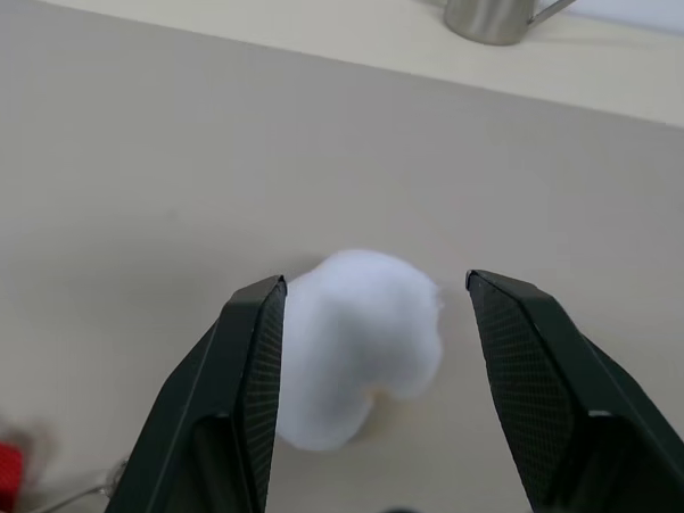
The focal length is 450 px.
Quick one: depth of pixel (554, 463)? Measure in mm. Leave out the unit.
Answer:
67
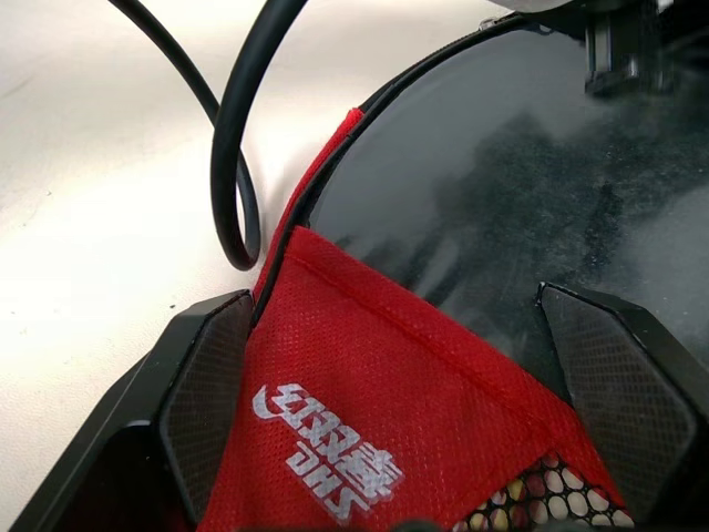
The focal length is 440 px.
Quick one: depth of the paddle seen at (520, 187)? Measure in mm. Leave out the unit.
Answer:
118
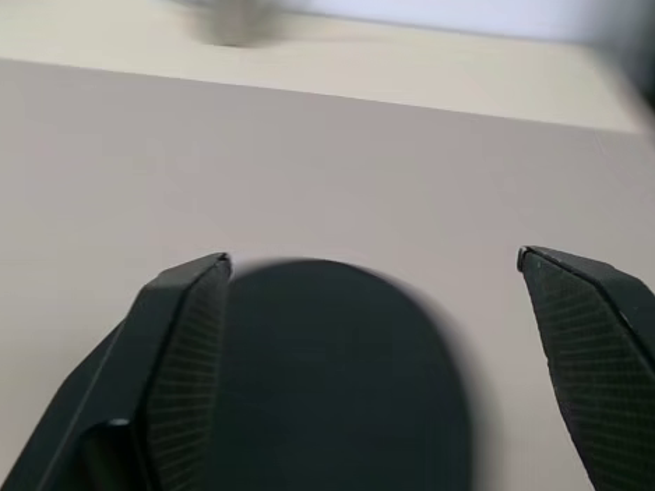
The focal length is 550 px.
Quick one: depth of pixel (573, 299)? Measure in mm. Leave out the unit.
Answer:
86
